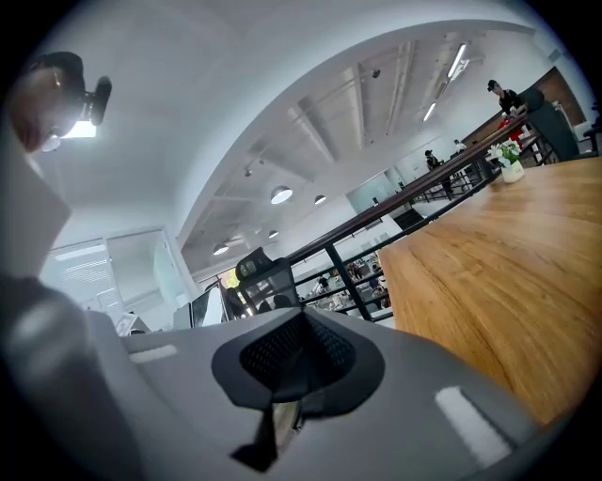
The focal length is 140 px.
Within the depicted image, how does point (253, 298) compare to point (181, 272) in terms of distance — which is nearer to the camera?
point (253, 298)

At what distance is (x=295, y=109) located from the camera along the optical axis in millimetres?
2552

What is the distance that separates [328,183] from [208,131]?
557.2cm

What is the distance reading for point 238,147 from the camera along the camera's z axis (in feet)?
3.798

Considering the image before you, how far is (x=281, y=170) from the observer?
443.1 cm

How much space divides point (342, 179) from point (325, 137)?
226.5cm

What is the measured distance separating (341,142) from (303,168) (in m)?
1.802

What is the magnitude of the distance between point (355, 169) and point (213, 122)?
19.250 feet

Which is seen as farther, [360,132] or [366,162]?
[366,162]

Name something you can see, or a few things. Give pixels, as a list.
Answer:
- tabletop [508,282]

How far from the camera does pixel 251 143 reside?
120.6 cm

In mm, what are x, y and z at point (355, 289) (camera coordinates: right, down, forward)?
(374, 382, 964)

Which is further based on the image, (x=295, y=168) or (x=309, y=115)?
(x=295, y=168)

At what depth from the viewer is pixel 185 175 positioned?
153.4 cm

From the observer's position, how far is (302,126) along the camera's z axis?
3196 mm

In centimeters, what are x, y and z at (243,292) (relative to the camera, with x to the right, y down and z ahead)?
(-47.5, 43.7, 103.1)

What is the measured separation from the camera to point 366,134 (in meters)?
4.666

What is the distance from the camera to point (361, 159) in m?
5.545
